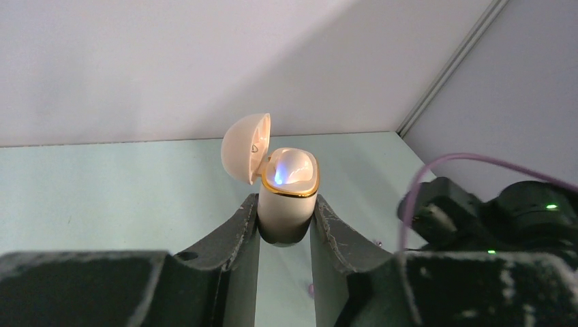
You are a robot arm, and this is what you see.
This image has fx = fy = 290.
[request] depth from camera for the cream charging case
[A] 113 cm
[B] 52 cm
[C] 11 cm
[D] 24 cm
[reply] C
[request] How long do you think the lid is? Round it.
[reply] 3 cm.
